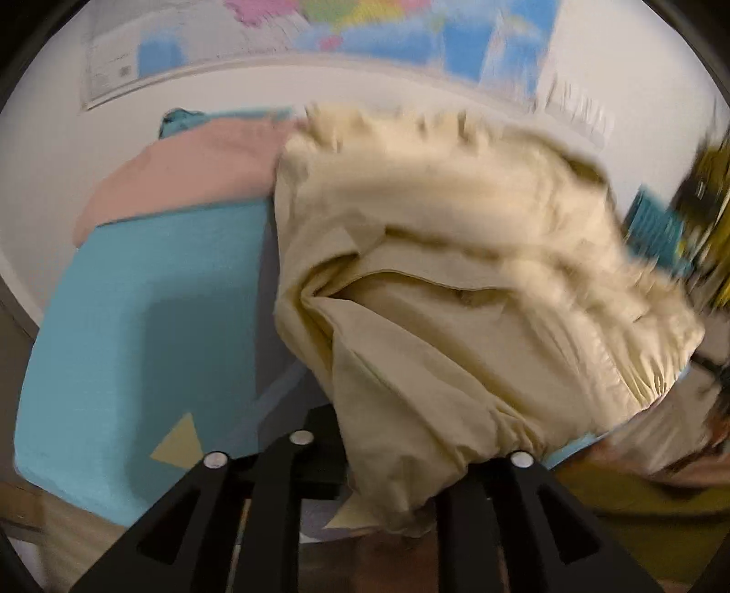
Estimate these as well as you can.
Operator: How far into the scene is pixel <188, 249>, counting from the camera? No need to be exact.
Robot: 209mm
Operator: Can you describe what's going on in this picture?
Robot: A black gripper is holding up part of a crumpled beige piece of fabric that looks like a garment, over a blue surface with pale yellow triangles on it. A pink cloth lies towards the back left, and a colourful map hangs on the white wall behind. More fabric and some blurry items can be seen off to the right.
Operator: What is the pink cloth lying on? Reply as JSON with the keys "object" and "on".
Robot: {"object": "pink cloth", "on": "blue surface"}
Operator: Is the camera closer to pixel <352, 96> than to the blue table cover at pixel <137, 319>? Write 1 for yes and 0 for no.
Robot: 0
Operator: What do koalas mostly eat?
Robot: Koalas mostly eat eucalyptus leaves.
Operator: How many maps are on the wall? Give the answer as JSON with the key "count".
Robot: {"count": 1}
